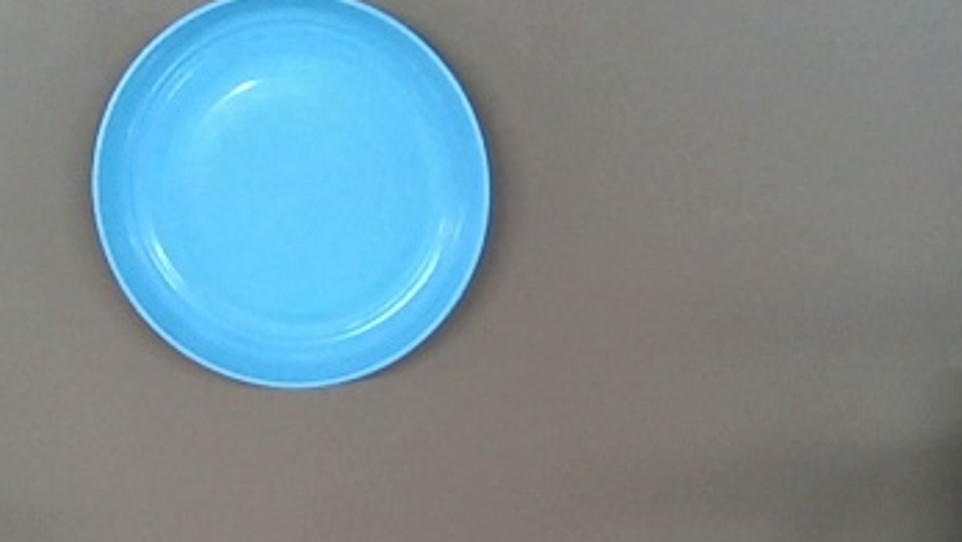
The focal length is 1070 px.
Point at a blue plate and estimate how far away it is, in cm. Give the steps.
Position in the image: (291, 178)
Edges: (95, 188), (487, 188)
Size in the image = 487 − 95 = 392 px
True size ≈ 19.8 cm
Depth = focal length × true size ÷ size in the image = 1070 × 19.8 ÷ 392 = 54.0 cm
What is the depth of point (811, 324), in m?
0.57
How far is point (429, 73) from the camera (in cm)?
52.2
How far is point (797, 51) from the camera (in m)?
0.53
